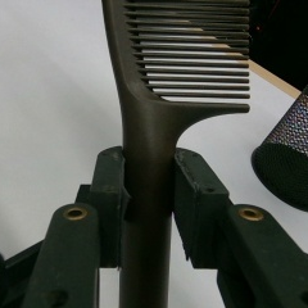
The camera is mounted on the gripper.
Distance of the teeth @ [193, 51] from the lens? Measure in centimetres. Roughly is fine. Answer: 9 centimetres.
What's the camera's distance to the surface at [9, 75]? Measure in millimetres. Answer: 267 millimetres.
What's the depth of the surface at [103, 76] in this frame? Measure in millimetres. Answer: 318 millimetres.
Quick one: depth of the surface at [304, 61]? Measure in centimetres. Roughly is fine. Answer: 154 centimetres.
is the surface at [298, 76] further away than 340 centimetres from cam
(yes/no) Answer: No.
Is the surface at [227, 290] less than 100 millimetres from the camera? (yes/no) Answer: Yes.
